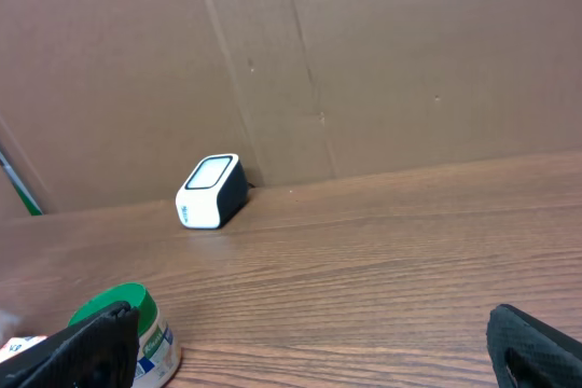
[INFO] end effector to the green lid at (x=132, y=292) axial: 17.4 cm
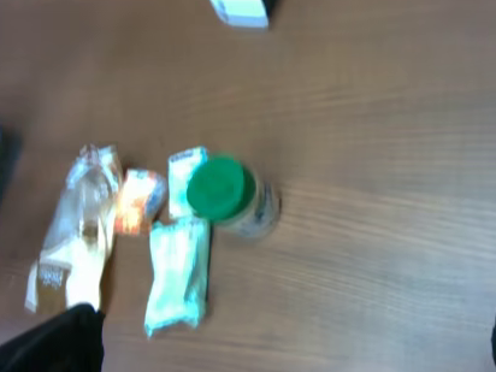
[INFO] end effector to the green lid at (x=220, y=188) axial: 26.2 cm
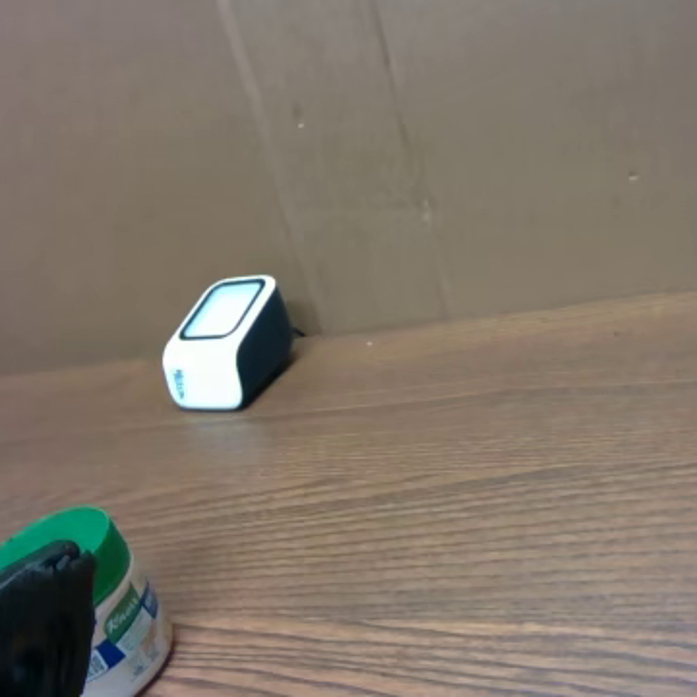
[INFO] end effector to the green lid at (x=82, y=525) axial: 17.5 cm
